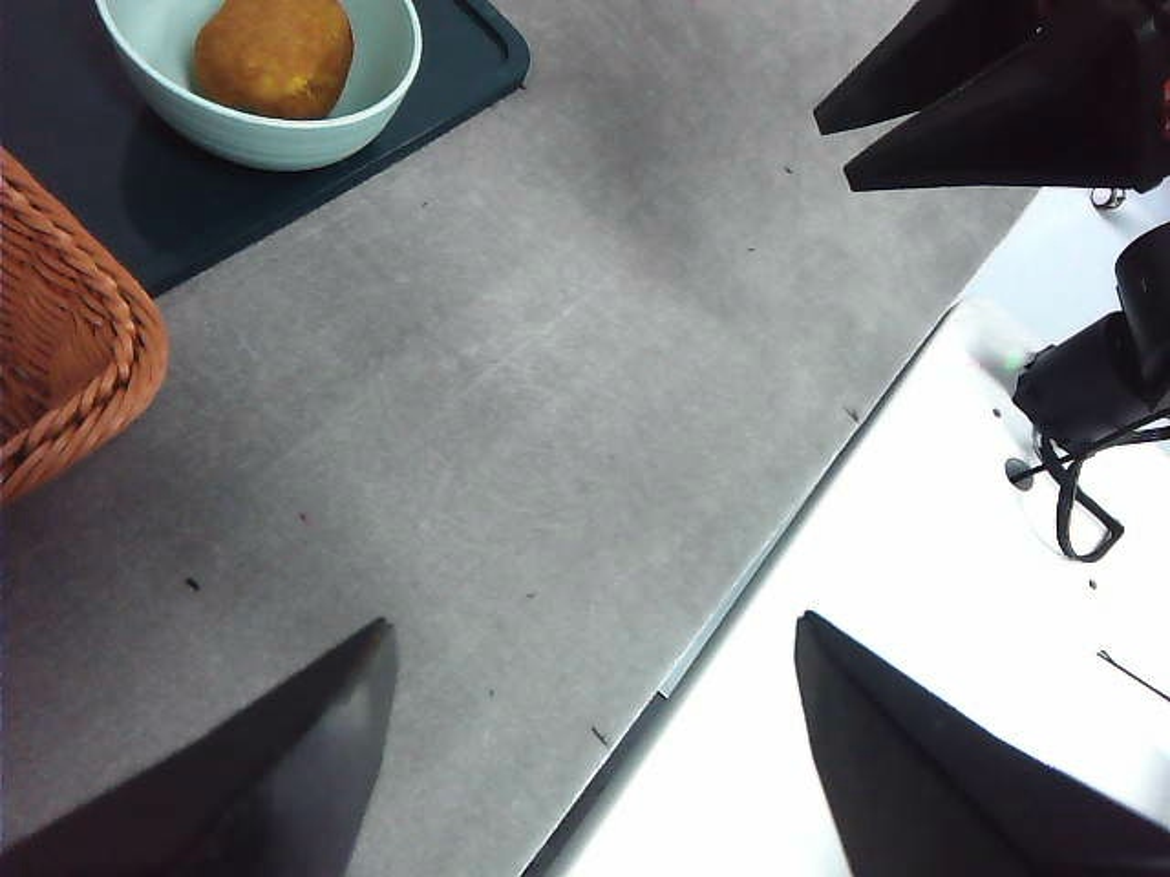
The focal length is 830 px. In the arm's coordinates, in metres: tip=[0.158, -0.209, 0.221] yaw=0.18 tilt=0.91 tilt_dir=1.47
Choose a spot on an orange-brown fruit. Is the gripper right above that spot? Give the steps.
Orange-brown fruit: at (269, 55)
Where the gripper would land: (415, 790)
Error right in the image ≈ -0.092 m
Error up in the image ≈ 0.261 m
Image right, in the arm's axes = (cos(yaw), sin(yaw)) = (cos(0.18), sin(0.18)) = (0.984, 0.179)
Image up, in the arm's axes = (-sin(yaw), cos(yaw)) = (-0.179, 0.984)
Move = error right × image right + error up × image up = -0.092 × (0.984, 0.179) + 0.261 × (-0.179, 0.984) = (-0.137, 0.240) m
Target = tip + move = (0.158, -0.209) + (-0.137, 0.240) = (0.021, 0.031) m
Distance to move = √((-0.137)² + 0.240²) = 0.276 m
Lined up (within 0.02 m)? 0.276 ≥ 0.02, so no
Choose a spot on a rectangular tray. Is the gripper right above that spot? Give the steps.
Rectangular tray: at (172, 209)
Where the gripper would land: (415, 790)
Error right in the image ≈ -0.121 m
Error up in the image ≈ 0.213 m
Image right, in the arm's axes = (cos(yaw), sin(yaw)) = (cos(0.18), sin(0.18)) = (0.984, 0.179)
Image up, in the arm's axes = (-sin(yaw), cos(yaw)) = (-0.179, 0.984)
Move = error right × image right + error up × image up = -0.121 × (0.984, 0.179) + 0.213 × (-0.179, 0.984) = (-0.157, 0.188) m
Target = tip + move = (0.158, -0.209) + (-0.157, 0.188) = (0.001, -0.021) m
Distance to move = √((-0.157)² + 0.188²) = 0.245 m
Lined up (within 0.02 m)? 0.245 ≥ 0.02, so no
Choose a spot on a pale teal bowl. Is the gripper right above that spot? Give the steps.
Pale teal bowl: at (152, 31)
Where the gripper would land: (415, 790)
Error right in the image ≈ -0.142 m
Error up in the image ≈ 0.283 m
Image right, in the arm's axes = (cos(yaw), sin(yaw)) = (cos(0.18), sin(0.18)) = (0.984, 0.179)
Image up, in the arm's axes = (-sin(yaw), cos(yaw)) = (-0.179, 0.984)
Move = error right × image right + error up × image up = -0.142 × (0.984, 0.179) + 0.283 × (-0.179, 0.984) = (-0.190, 0.253) m
Target = tip + move = (0.158, -0.209) + (-0.190, 0.253) = (-0.032, 0.044) m
Distance to move = √((-0.190)² + 0.253²) = 0.316 m
Lined up (within 0.02 m)? 0.316 ≥ 0.02, so no
